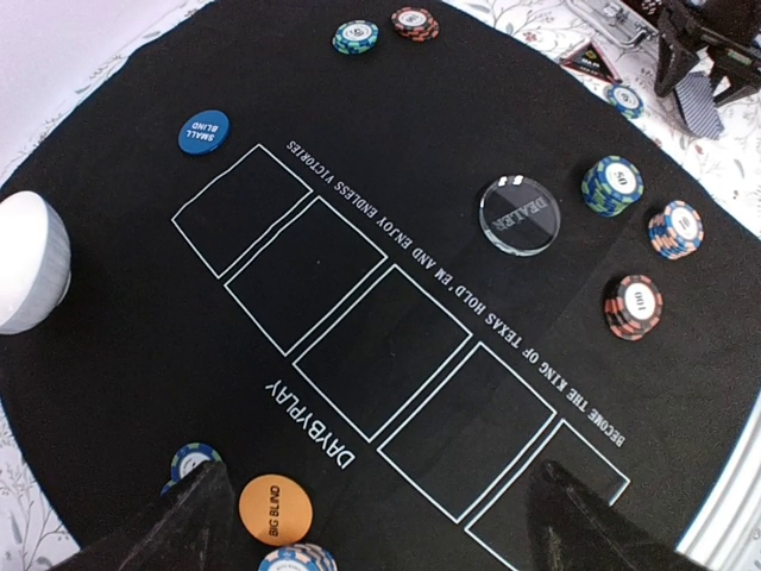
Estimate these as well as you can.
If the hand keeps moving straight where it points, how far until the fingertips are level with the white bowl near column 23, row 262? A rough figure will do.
142mm
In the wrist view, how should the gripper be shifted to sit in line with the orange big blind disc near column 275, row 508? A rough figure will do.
left 65mm and down 140mm
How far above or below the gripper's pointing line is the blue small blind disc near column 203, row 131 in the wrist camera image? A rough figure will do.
up 69mm
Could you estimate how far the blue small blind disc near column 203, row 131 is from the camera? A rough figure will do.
317mm
